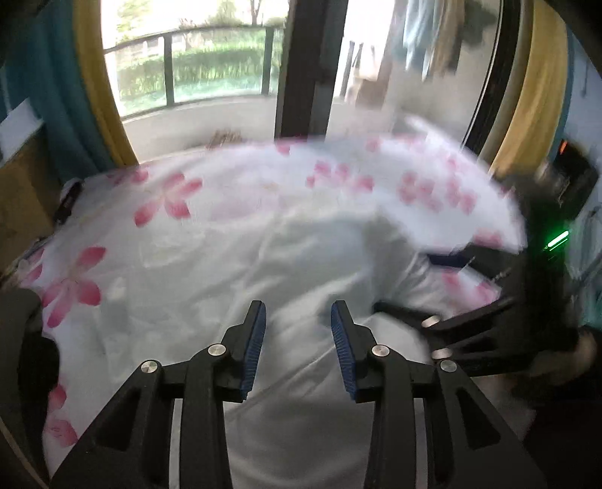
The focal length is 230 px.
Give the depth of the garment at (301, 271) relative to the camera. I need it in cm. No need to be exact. 17 cm
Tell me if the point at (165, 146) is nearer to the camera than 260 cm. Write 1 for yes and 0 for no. 1
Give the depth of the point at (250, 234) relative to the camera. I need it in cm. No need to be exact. 23 cm
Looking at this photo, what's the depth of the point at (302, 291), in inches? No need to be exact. 6 in
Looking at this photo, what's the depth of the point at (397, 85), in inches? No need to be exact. 63 in
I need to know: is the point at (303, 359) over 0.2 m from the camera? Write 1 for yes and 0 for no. 0
